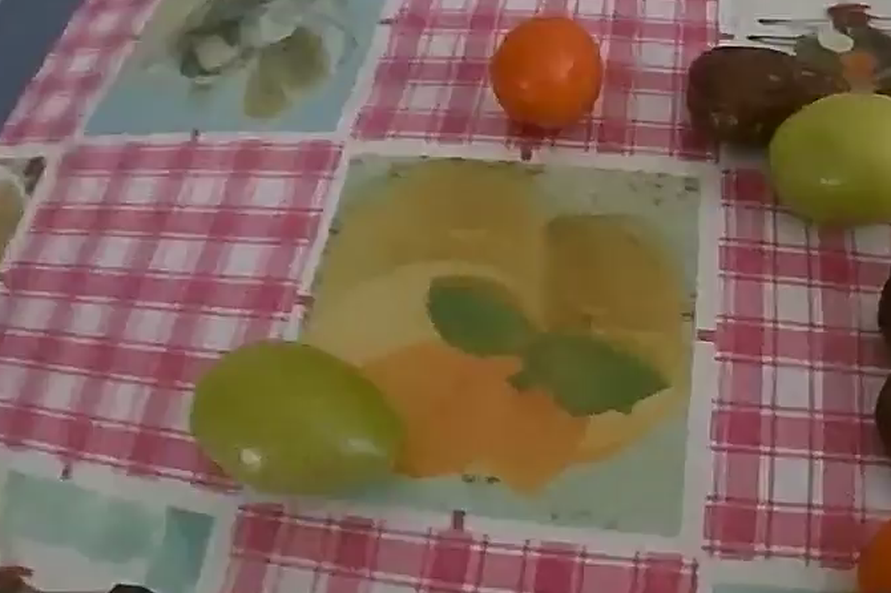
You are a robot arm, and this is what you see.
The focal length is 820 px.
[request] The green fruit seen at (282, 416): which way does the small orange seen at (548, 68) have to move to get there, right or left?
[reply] Left.
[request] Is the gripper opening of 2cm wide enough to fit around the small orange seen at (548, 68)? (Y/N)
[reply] N.
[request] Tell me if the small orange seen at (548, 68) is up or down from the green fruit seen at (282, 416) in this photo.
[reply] Up.
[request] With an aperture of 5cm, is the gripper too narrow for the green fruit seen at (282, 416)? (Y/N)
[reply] N.
